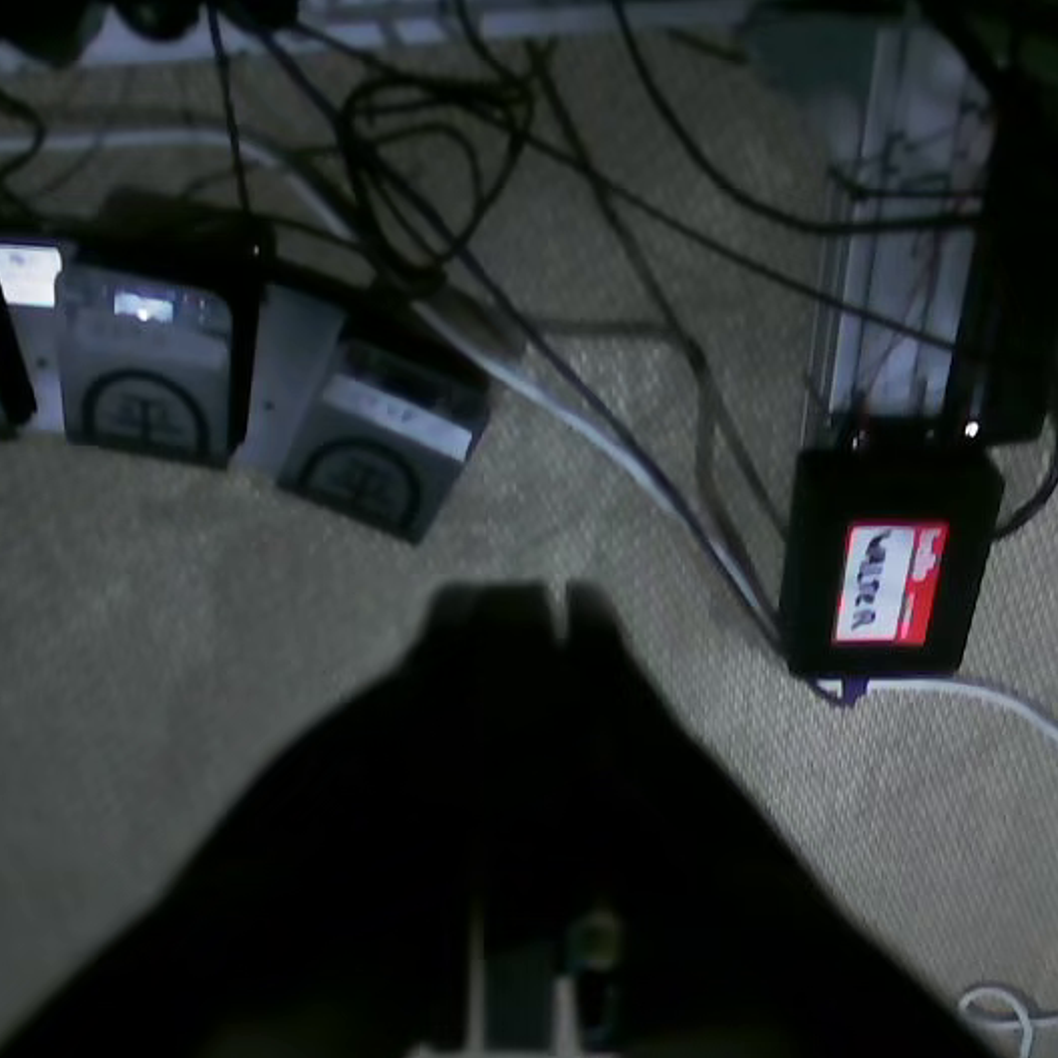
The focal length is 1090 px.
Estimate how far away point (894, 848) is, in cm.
84.8
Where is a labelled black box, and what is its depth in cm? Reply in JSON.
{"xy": [888, 567], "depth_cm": 57.6}
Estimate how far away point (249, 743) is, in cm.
75.3
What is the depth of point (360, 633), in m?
0.695
